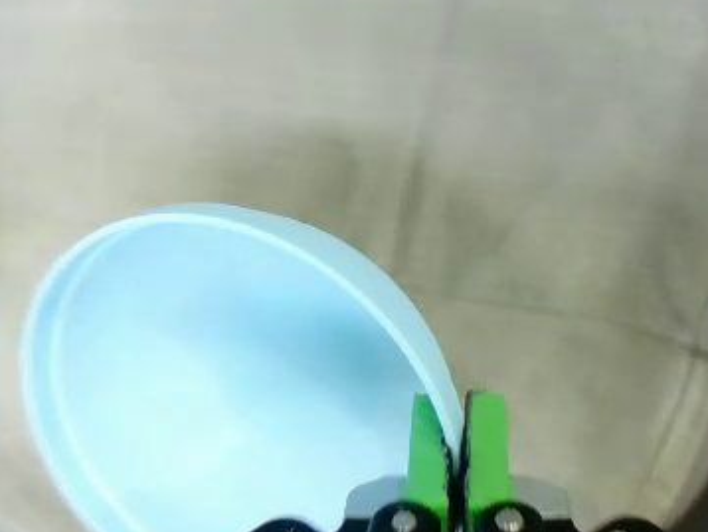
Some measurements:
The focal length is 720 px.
Estimate the real-world distance between the point at <173, 56> and the point at <546, 513>. Answer: About 17.4 cm.
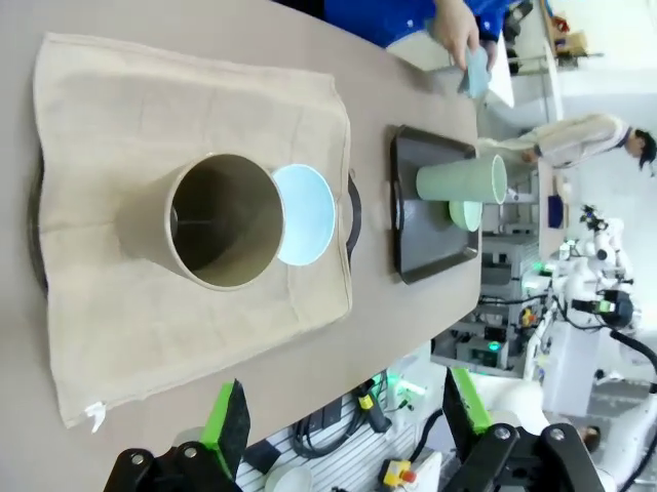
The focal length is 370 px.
Estimate the real-world distance between the point at <538, 96> and the point at <309, 252>. Answer: About 444.5 cm.
